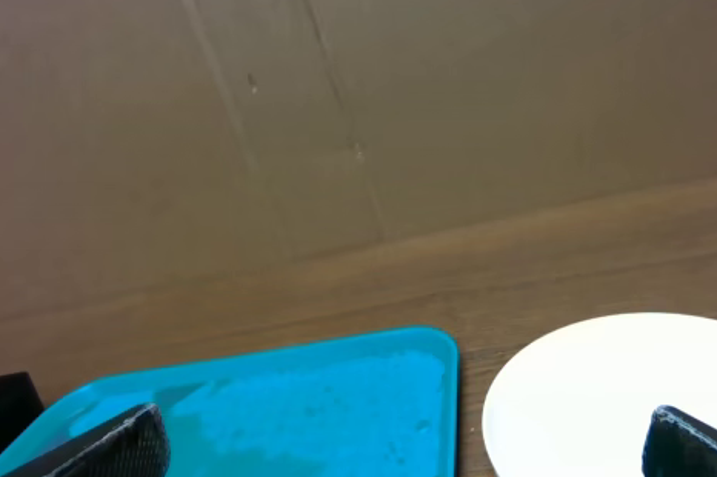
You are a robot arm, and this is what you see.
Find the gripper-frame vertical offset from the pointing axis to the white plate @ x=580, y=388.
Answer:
It's 14.7 cm down.
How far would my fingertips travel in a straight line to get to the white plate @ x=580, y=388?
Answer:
The gap is 26.5 cm.
